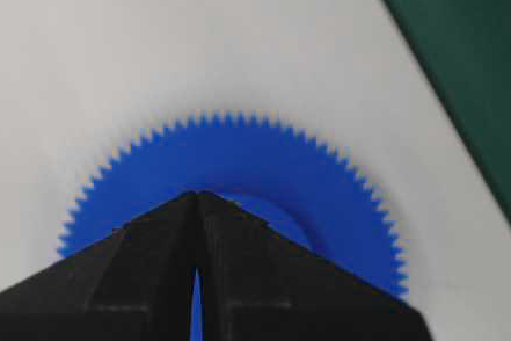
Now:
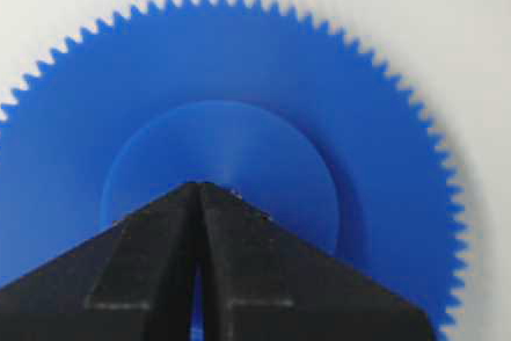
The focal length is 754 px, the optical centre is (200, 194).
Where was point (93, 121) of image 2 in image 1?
out of view
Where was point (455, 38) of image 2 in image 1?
out of view
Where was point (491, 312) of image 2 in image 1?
out of view
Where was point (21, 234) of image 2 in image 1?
out of view
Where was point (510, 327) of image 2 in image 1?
out of view
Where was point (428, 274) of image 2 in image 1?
out of view
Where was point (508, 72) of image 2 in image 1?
out of view
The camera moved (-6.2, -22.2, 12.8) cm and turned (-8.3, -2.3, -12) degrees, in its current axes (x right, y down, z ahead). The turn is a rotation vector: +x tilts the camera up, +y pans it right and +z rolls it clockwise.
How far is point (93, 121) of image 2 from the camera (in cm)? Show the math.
Match in image 1: out of view, so can't triangulate
Depth by eye ~ 17.5 cm
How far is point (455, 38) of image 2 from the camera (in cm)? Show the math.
Match in image 1: out of view, so can't triangulate
Depth by eye ~ 19.0 cm
